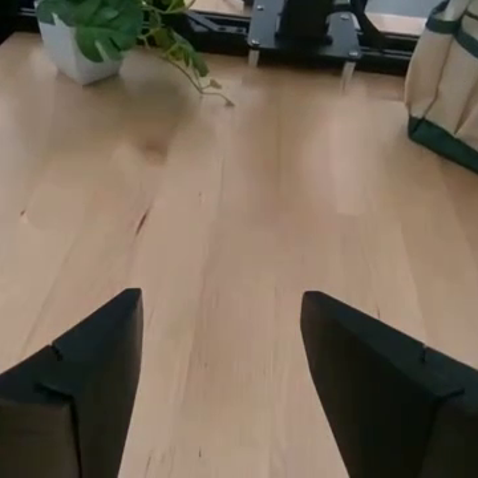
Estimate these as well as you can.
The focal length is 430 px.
1. If the plant at (106,20) were pushed sideways toward the image's nearest edge, would it go left or right?
left
2. If I crop the image to keep only what lies right of the gripper, will the plant at (106,20) still be in the crop?
no
